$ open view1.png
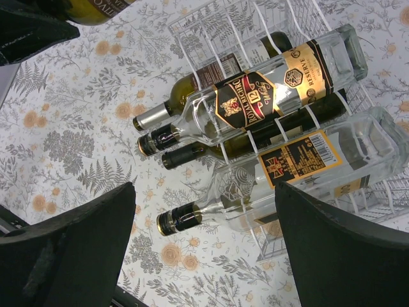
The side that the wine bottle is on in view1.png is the right.
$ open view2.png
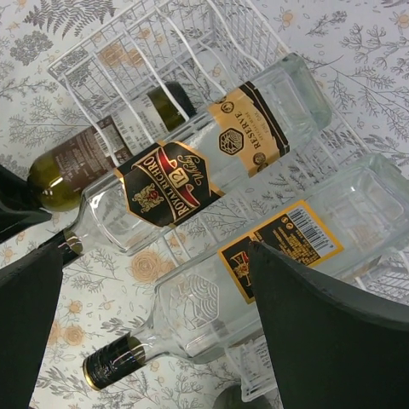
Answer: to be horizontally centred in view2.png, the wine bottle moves left.
